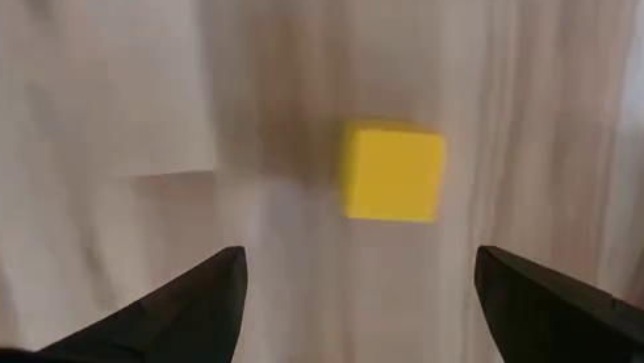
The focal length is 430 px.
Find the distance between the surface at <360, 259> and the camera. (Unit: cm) 17.8 cm.
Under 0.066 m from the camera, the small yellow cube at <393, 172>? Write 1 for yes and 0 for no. 0
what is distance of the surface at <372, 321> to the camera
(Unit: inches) 7.3 in.
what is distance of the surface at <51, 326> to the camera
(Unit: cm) 17.1 cm.
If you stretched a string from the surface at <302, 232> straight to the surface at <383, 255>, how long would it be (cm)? 3.6 cm.
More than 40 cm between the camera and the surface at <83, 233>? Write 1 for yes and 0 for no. 0
